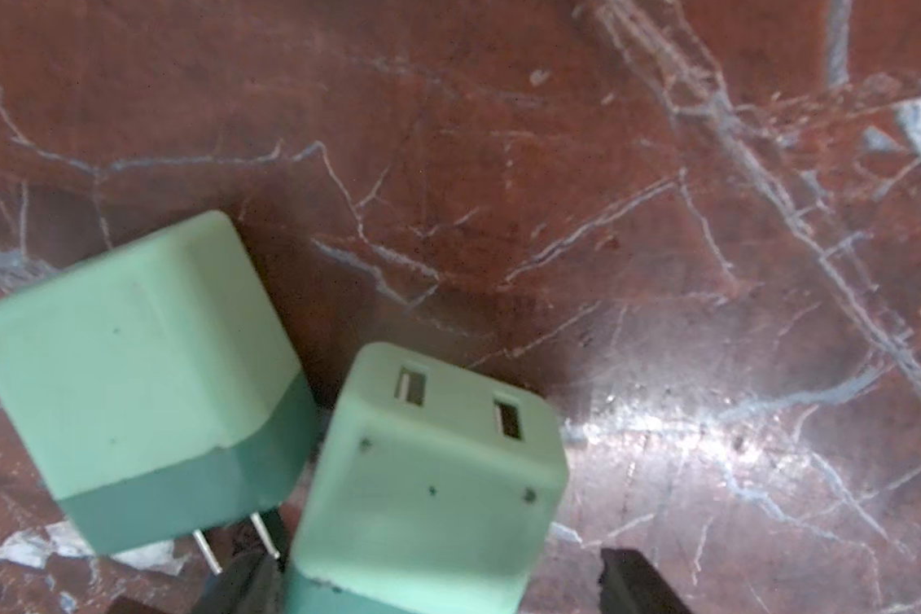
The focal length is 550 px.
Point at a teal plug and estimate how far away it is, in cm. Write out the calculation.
Position in the image: (138, 362)
Endpoints: (91, 259), (212, 526)
Size in the image = sqrt((212 - 91)^2 + (526 - 259)^2) = 293 px
Actual size ≈ 4.5 cm
Distance from the camera = focal length * actual size / size in the image = 550 * 4.5 / 293 = 8.4 cm
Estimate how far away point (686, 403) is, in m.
0.11
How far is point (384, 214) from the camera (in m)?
0.10
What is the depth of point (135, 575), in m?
0.13
